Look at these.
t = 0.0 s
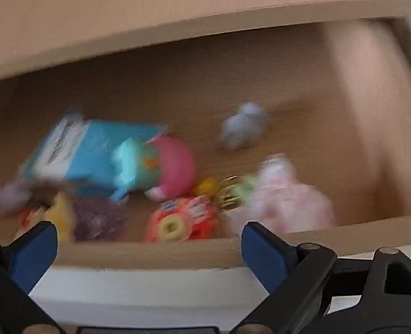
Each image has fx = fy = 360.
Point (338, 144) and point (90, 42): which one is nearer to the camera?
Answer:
Point (90, 42).
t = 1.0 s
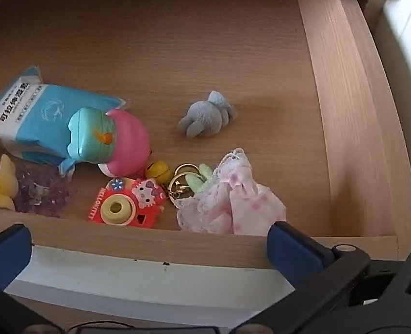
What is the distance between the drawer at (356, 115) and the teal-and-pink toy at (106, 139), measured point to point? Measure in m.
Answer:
0.175 metres.
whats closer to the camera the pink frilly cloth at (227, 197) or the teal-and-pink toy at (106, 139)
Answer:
The pink frilly cloth.
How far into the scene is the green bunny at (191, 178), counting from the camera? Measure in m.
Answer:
0.267 metres.
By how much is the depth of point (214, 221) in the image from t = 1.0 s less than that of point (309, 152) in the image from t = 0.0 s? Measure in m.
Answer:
0.083 metres.
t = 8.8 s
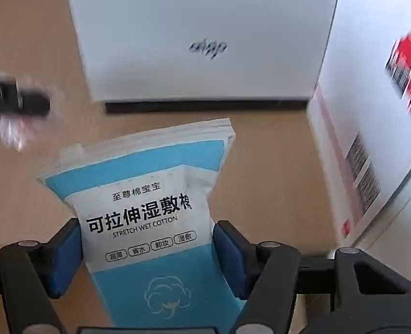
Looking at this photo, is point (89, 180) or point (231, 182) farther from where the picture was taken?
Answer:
Point (231, 182).
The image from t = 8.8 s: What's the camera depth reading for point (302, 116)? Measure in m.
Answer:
0.324 metres.
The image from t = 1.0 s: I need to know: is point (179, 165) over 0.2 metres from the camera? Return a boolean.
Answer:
True
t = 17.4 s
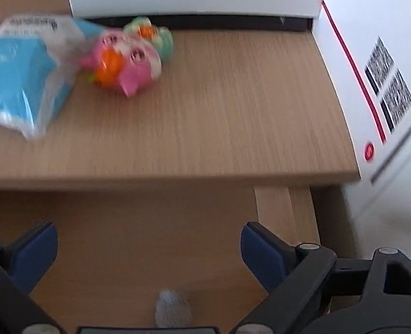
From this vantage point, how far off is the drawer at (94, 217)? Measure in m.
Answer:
0.325 metres.
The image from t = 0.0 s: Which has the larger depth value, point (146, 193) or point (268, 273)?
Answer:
Point (146, 193).
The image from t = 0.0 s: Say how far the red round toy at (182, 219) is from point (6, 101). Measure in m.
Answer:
0.285 metres.
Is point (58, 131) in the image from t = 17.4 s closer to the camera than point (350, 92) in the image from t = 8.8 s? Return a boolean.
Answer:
True
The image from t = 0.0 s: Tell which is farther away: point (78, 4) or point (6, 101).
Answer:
Point (6, 101).
